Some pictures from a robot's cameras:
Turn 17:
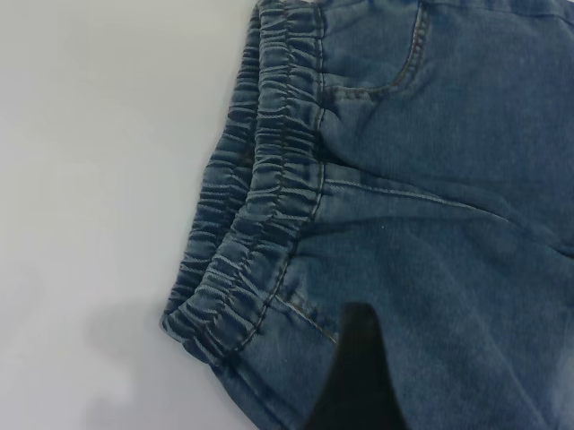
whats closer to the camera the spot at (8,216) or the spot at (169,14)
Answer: the spot at (8,216)
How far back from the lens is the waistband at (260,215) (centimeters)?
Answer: 32.5 cm
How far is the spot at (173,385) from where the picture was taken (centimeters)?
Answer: 31.8 cm
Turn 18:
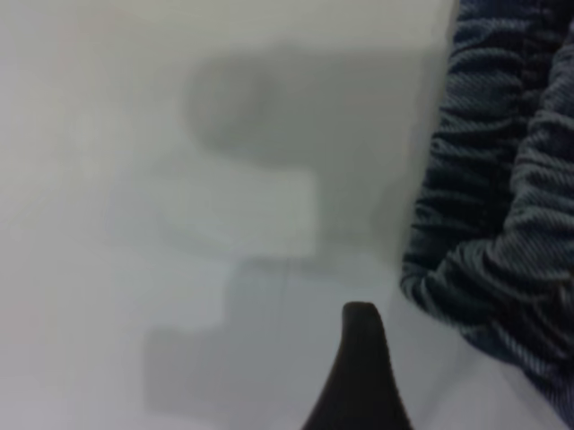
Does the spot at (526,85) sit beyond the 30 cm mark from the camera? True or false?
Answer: false
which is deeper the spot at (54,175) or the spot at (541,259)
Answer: the spot at (54,175)
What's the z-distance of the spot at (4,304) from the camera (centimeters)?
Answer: 15.0 cm
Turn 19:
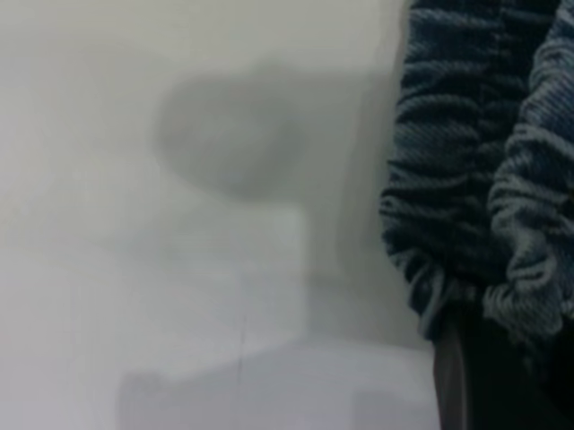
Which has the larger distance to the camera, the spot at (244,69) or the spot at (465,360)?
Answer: the spot at (244,69)
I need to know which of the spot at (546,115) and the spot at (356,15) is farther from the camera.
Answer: the spot at (356,15)
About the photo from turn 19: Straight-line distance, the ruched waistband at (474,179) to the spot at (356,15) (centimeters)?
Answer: 4.5 cm
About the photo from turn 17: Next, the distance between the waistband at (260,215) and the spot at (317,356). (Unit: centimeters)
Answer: 8.9 cm
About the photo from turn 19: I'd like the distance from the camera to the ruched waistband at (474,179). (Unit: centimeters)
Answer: 10.9 cm
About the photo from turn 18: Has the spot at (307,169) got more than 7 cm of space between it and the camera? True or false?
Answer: true
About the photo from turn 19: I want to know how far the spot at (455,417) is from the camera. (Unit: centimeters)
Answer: 11.0 cm
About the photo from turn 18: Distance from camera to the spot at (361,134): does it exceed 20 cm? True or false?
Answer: false
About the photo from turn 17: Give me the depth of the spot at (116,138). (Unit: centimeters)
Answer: 34.7 cm
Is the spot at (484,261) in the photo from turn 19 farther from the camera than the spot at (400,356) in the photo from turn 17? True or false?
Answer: false
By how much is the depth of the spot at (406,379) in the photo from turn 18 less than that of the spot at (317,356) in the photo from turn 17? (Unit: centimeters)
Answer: 17.7 cm
